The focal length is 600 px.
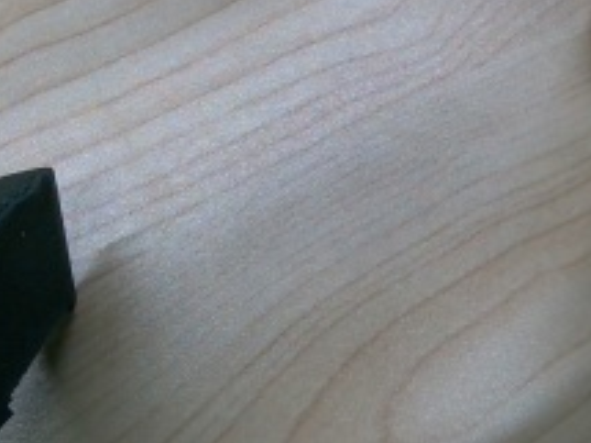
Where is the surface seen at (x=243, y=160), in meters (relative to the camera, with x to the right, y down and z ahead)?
(-0.009, -0.011, 0.106)

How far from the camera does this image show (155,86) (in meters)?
0.11

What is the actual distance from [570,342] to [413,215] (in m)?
0.03

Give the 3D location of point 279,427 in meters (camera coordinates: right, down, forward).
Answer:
(-0.002, 0.031, 0.090)

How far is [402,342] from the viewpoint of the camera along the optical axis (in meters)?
0.09

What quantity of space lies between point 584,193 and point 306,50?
0.06 metres

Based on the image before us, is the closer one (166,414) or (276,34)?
(166,414)

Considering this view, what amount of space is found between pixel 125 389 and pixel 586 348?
0.07m

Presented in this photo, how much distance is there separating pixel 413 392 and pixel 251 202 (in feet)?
0.13

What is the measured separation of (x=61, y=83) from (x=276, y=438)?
0.07 metres

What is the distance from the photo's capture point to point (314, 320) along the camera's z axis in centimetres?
9.5

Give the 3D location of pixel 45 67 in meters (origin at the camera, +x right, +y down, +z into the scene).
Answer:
(-0.048, -0.029, 0.115)

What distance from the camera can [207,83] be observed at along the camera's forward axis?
11.2cm

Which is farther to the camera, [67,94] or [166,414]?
[67,94]

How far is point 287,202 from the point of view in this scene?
0.10 metres

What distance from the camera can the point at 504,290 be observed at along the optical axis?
96mm

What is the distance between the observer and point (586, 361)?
0.09m

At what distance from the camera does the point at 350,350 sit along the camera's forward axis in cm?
9.4

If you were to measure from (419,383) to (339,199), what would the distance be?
33 mm

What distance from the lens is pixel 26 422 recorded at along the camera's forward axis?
92 mm

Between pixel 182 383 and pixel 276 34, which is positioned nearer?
pixel 182 383
